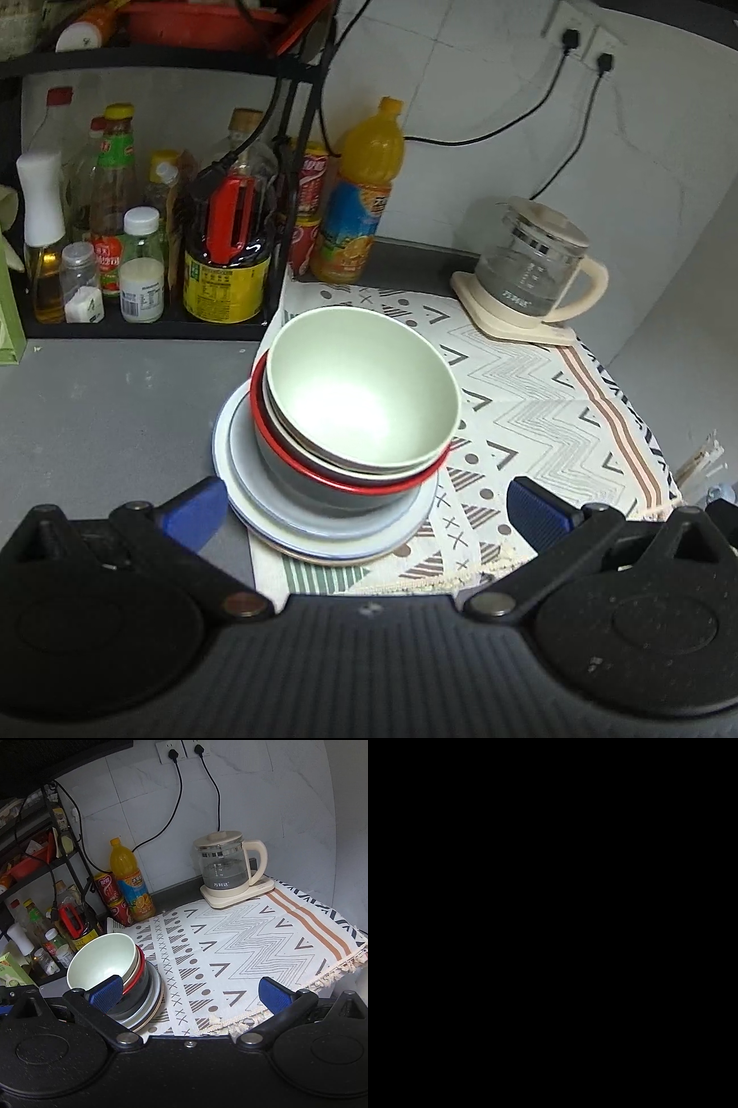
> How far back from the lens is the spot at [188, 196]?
The estimated depth of the spot at [188, 196] from the camera is 39.9 cm.
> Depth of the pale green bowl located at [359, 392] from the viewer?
Seen from the camera, the pale green bowl located at [359, 392] lies at a depth of 37.4 cm.
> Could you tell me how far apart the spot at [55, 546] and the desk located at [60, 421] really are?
The segment joining the spot at [55, 546] and the desk located at [60, 421] has a length of 36.0 cm.
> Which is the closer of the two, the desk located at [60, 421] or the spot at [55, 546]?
Between the spot at [55, 546] and the desk located at [60, 421], the nearer to the camera turns out to be the spot at [55, 546].
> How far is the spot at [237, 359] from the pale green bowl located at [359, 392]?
distance from the spot at [237, 359] to the pale green bowl located at [359, 392] is roughly 17.3 cm
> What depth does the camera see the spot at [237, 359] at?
Along the camera's viewing axis, the spot at [237, 359] is 46.7 cm out.
